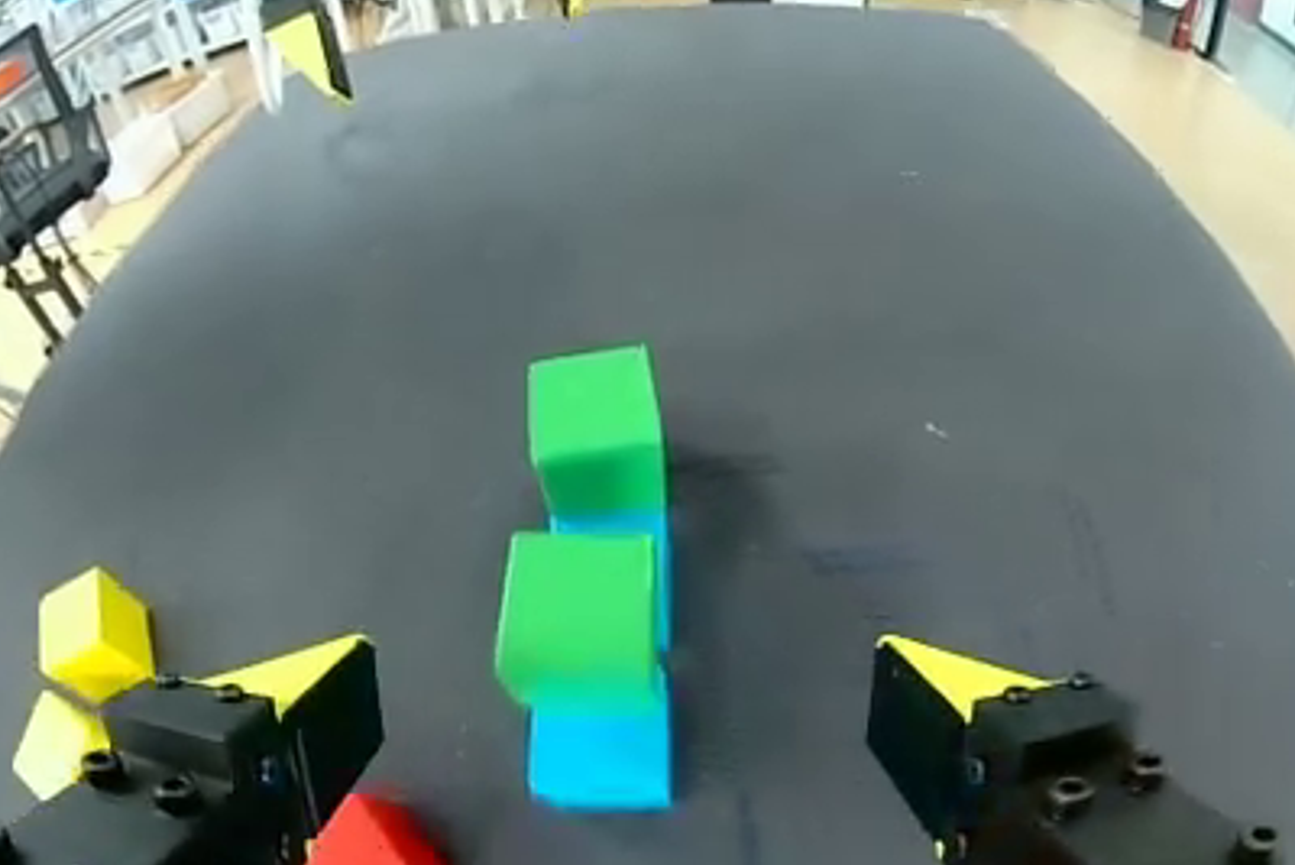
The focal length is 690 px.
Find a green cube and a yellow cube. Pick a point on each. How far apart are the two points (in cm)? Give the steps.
Green cube: pixel (597, 429), depth ~ 15.4 cm
Yellow cube: pixel (92, 623), depth ~ 15.3 cm
Difference across the image ~ 17.4 cm
Depth difference = 15.4 - 15.3 = 0.1 cm
Straight-line distance = sqrt(difference across the image**2 + depth difference**2) = sqrt(17.4**2 + 0.1**2) = 17.4 cm
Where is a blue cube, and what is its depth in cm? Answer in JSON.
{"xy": [587, 756], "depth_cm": 13.3}
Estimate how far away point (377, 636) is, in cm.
18.4
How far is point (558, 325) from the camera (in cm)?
26.5
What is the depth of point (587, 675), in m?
0.122
